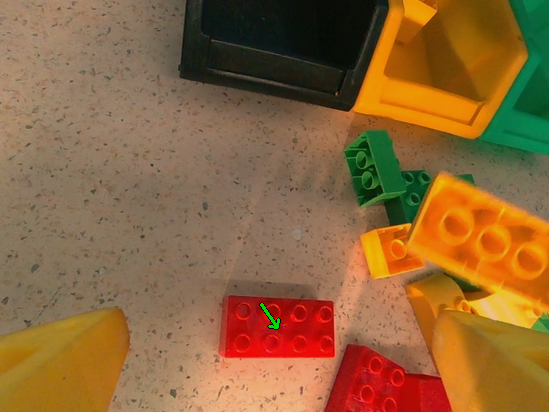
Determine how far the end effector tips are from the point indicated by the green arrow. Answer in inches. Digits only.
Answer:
3.7
